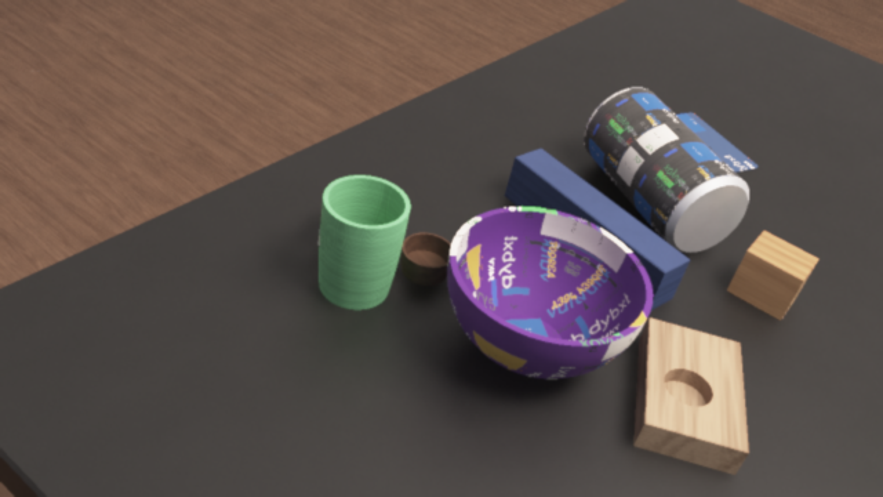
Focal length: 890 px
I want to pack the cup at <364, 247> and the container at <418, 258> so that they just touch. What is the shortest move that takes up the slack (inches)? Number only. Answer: 0.4
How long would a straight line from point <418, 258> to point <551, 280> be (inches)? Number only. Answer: 3.3
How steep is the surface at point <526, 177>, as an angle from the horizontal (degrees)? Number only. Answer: 89
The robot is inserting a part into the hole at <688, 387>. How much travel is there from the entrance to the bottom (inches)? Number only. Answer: 0.4
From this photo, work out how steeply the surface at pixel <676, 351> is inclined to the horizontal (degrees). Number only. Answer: 0
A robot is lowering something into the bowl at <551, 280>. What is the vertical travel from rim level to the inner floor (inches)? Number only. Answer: 2.2
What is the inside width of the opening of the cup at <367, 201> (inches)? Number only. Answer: 1.7
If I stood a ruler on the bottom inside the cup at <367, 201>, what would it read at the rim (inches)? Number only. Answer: 2.3
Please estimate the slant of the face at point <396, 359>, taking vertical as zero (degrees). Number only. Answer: 90
